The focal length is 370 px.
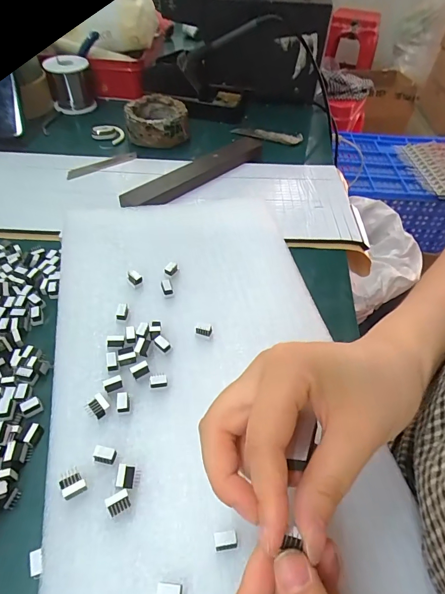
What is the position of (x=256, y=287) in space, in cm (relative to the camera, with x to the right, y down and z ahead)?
(3.1, -0.8, 32.7)

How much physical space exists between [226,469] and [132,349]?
5.08 inches

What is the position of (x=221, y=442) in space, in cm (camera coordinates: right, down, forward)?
(0.0, 6.8, 17.1)

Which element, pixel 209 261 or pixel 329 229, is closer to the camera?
pixel 209 261

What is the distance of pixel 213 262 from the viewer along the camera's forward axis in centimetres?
34.3

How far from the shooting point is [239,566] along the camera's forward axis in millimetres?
195

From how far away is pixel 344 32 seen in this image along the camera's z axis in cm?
212.1

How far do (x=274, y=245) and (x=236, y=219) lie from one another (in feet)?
0.17

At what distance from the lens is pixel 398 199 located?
1.05m

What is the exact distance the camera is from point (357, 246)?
384 mm

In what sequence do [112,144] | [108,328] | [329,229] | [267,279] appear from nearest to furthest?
[108,328] → [267,279] → [329,229] → [112,144]

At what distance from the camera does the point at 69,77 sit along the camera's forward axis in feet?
1.68

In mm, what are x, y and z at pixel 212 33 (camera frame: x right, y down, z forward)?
(-16, -427, 593)

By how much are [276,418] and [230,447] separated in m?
0.03

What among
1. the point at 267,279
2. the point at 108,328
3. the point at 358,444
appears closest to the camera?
the point at 358,444

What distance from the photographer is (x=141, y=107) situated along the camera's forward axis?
0.51 metres

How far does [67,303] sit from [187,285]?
9.9 cm

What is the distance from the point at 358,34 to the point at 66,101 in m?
2.34

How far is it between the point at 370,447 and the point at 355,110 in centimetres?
149.3

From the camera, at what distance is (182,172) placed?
17.08 inches

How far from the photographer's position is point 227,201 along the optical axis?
0.41 metres

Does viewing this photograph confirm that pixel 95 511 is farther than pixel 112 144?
No

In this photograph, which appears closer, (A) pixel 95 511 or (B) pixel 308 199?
(A) pixel 95 511
